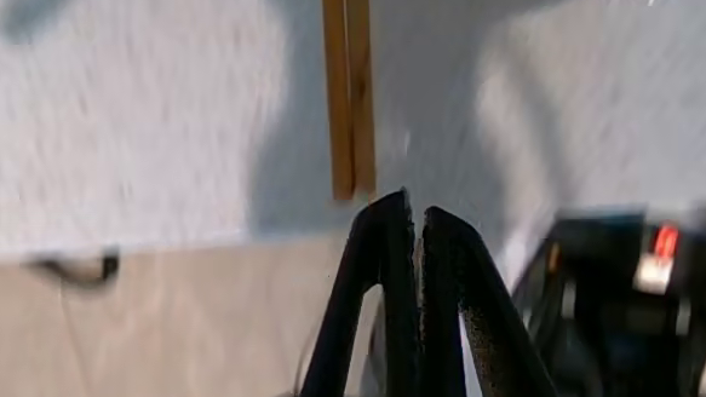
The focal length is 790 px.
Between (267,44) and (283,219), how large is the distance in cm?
6.6

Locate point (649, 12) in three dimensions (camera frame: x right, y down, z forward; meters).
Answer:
(0.101, -0.063, 0.273)

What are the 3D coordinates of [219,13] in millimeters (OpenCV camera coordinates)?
(-46, -64, 281)

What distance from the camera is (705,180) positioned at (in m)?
0.289

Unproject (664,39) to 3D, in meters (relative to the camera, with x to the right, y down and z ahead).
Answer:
(0.107, -0.054, 0.275)

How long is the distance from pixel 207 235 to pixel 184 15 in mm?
83

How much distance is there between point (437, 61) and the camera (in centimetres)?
28.1

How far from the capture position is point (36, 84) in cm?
29.1

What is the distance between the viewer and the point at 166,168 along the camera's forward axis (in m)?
0.300

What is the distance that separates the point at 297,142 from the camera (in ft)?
0.963

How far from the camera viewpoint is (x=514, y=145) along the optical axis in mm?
289

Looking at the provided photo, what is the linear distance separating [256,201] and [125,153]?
0.053 m

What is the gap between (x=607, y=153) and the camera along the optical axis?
28.8cm

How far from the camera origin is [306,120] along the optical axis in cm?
29.1

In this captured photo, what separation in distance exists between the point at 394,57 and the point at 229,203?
0.273 ft

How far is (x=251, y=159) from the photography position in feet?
0.974
